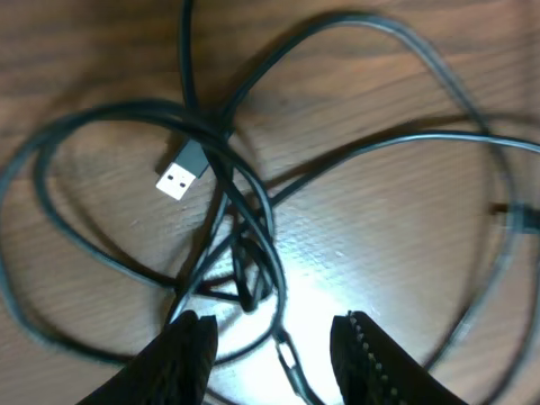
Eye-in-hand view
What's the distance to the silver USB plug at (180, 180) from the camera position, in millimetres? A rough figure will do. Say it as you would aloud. One hundred fifty-eight millimetres.
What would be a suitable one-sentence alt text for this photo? A tangled dark USB cable lies on a shiny wooden surface in front of two black gripper fingers.
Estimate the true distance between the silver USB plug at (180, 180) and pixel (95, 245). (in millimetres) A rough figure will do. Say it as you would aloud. Forty-nine millimetres.
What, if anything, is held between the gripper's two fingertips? Nothing; the fingers are open
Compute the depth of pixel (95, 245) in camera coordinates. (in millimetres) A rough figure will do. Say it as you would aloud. One hundred sixty-three millimetres.
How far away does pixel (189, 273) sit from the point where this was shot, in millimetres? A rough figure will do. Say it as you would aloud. One hundred seventy-two millimetres.
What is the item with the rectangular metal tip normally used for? Connecting devices for data or charging
